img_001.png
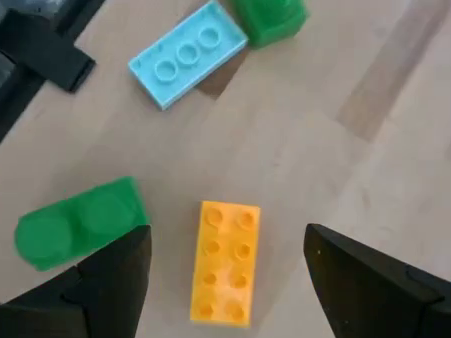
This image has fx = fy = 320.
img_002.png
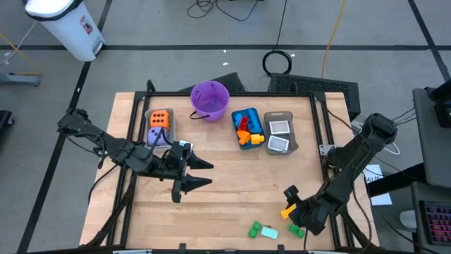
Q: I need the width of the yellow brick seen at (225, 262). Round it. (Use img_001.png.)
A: For the yellow brick seen at (225, 262), the width is 0.03 m.
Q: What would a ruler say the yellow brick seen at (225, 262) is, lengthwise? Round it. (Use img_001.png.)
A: The actual length of the yellow brick seen at (225, 262) is close to 0.06 m.
